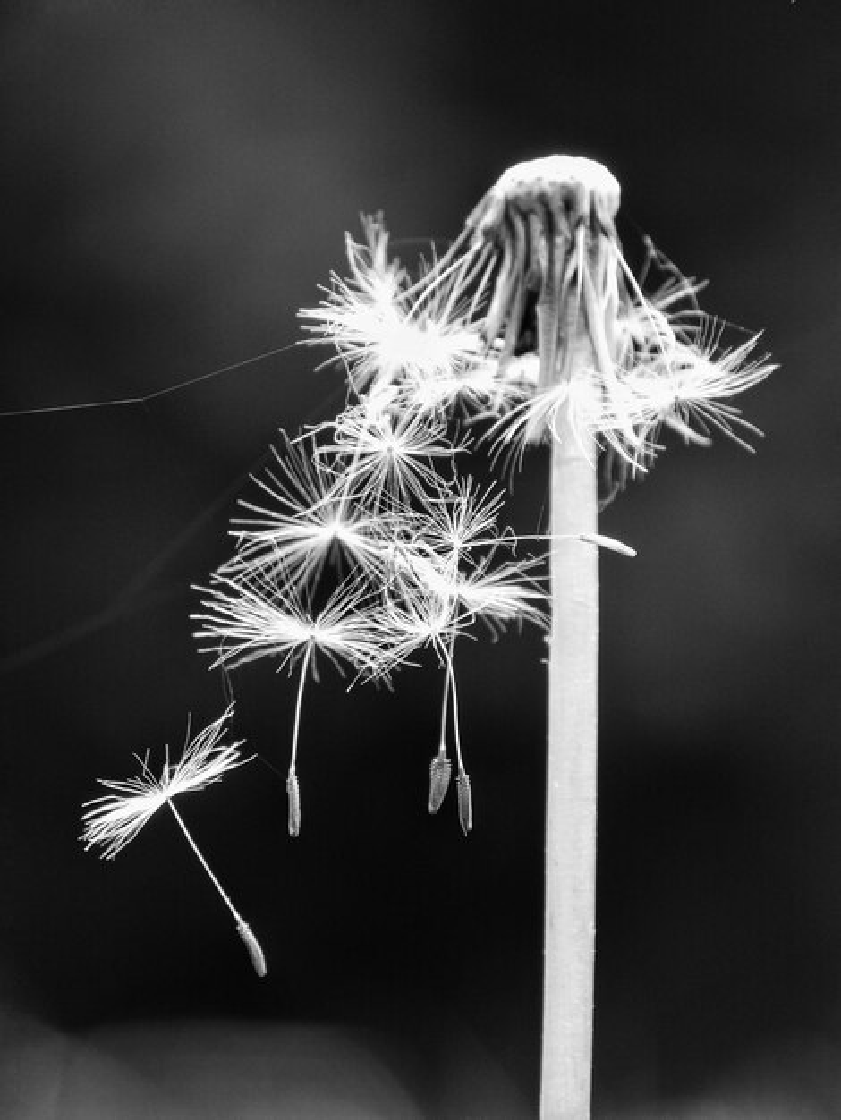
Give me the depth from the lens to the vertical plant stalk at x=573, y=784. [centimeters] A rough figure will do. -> 12 centimeters
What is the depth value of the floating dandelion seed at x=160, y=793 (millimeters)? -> 129 millimeters
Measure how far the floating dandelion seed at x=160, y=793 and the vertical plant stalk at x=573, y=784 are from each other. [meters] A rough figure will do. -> 0.03 meters
